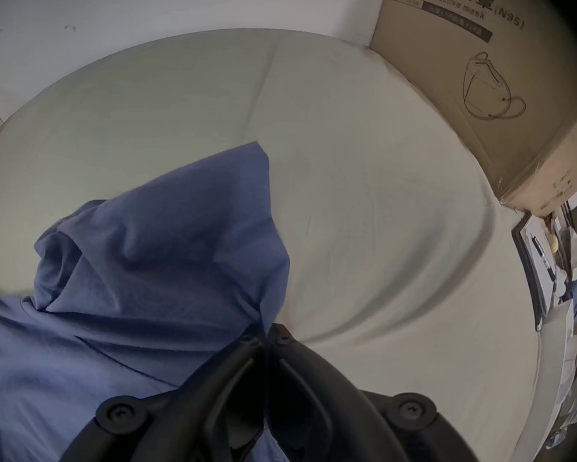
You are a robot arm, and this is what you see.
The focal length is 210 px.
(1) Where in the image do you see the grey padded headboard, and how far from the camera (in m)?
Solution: I can't find the grey padded headboard in this picture.
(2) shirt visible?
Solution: yes
